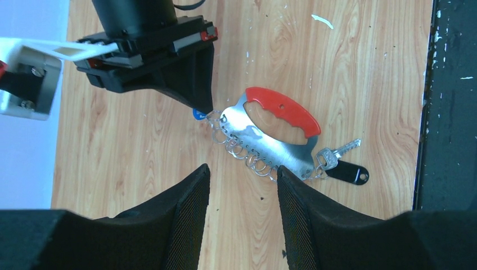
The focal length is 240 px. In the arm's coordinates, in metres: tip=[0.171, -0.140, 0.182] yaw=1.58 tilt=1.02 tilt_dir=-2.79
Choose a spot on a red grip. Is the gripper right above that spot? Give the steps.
Red grip: at (275, 102)
Where the gripper would land: (309, 160)
Gap right in the picture ~ -0.043 m
Gap up in the picture ~ 0.075 m
Picture right, in the arm's axes = (cos(yaw), sin(yaw)) = (cos(1.58), sin(1.58)) = (-0.009, 1.000)
Picture up, in the arm's axes = (-sin(yaw), cos(yaw)) = (-1.000, -0.009)
Move = gap right * picture right + gap up * picture up = -0.043 * (-0.009, 1.000) + 0.075 * (-1.000, -0.009) = (-0.075, -0.044) m
Goal = tip + move = (0.171, -0.140) + (-0.075, -0.044) = (0.096, -0.184) m
Distance to move = sqrt((-0.075)**2 + (-0.044)**2) = 0.087 m
Lined up (within 0.02 m)? 0.087 >= 0.02, so no
